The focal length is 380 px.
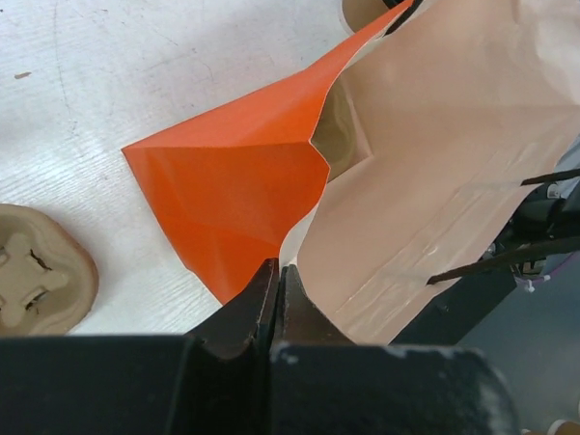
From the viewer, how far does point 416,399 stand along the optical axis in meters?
0.030

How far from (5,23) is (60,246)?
0.194 m

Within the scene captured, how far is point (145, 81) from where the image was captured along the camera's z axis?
0.354 m

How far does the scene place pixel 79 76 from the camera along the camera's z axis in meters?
0.332

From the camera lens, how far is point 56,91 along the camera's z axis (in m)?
0.326

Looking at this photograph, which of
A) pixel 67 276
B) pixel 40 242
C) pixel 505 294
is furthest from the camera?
pixel 505 294

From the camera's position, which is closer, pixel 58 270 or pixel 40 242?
pixel 40 242

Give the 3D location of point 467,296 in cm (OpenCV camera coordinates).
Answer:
(24.6, 11.0, 51.8)

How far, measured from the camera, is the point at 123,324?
0.347 meters

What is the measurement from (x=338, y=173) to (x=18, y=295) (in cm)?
29.4

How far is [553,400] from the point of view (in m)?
0.599

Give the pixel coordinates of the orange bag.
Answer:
(227, 185)

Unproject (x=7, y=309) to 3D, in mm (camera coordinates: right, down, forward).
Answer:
(-221, 72, 293)

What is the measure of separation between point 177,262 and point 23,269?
12.3 cm

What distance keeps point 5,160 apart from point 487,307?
0.590m

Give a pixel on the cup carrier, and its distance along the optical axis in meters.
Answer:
(25, 270), 0.298 meters

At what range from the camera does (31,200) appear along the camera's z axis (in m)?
0.318

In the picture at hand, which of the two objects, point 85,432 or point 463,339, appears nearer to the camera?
point 85,432

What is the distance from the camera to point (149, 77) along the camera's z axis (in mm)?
355
